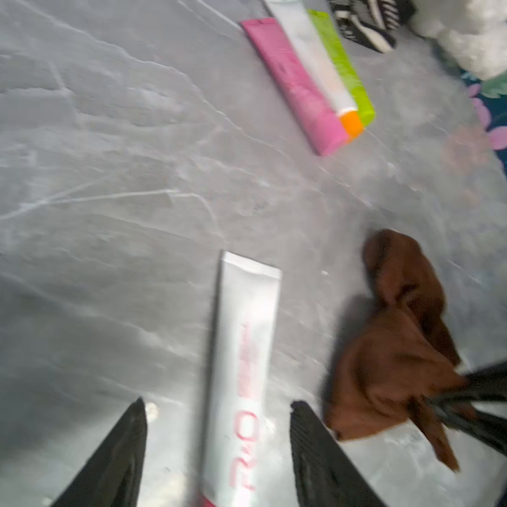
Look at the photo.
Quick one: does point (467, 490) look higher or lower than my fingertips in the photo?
lower
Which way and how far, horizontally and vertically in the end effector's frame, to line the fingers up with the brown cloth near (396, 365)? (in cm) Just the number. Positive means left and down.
[-12.6, 7.4]
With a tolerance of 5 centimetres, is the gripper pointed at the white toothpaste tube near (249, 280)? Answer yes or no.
yes
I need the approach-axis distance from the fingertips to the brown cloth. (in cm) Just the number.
8.9
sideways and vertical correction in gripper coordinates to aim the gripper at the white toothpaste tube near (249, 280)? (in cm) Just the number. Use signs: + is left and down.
[-1.8, 2.7]
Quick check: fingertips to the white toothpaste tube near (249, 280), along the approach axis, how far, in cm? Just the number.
12.4
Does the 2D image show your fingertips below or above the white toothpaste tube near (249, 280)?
below
